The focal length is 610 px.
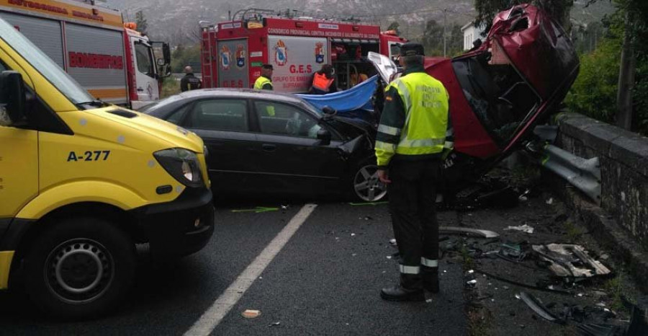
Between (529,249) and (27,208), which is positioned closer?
(27,208)

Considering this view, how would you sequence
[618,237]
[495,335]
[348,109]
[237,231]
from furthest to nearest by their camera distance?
[348,109] > [237,231] > [618,237] > [495,335]

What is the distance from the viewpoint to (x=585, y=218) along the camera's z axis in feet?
20.4

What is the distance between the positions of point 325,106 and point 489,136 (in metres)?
2.83

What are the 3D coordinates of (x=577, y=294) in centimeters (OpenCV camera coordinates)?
(198, 99, 479)

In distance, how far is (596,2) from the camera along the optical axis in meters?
6.45

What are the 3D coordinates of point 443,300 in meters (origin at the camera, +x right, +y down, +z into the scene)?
(0.93, 1.03, 4.78)

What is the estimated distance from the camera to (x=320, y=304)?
185 inches

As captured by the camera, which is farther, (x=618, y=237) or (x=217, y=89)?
(x=217, y=89)

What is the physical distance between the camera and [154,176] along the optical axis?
14.6 feet

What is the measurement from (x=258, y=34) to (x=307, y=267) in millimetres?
10503

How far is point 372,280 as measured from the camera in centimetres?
524

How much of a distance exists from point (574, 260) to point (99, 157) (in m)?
4.09

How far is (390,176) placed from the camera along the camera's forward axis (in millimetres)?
4859

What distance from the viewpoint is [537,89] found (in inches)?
289

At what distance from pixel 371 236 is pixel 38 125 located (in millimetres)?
3619

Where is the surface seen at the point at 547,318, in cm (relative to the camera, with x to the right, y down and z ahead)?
(158, 106, 433)

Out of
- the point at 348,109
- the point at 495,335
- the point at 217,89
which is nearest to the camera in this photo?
the point at 495,335

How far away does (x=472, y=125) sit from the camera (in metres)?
7.52

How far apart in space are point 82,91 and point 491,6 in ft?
24.9

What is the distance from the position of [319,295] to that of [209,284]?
3.17ft

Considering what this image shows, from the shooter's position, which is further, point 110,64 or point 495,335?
point 110,64

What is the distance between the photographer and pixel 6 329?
4.21m
